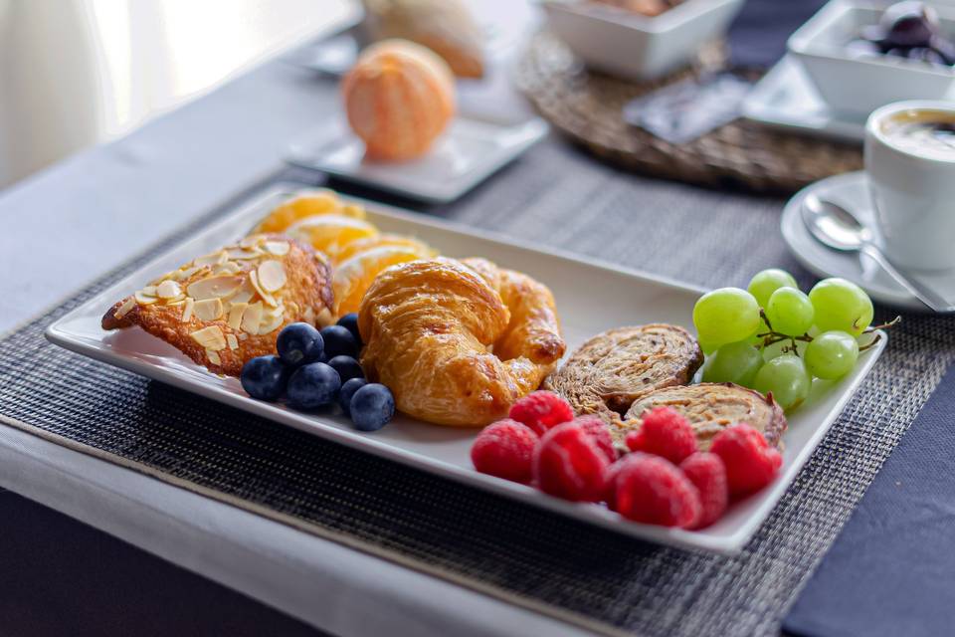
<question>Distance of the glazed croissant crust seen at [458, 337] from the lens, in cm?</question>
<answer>54.6 centimeters.</answer>
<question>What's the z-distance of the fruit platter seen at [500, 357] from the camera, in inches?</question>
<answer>It's roughly 22.8 inches from the lens.</answer>
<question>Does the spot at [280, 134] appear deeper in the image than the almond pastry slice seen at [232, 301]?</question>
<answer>Yes.</answer>
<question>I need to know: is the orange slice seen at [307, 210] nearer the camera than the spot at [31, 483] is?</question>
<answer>No.</answer>
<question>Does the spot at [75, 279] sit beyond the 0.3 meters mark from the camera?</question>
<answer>Yes.</answer>
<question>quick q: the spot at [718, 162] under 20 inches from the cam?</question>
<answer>No.</answer>
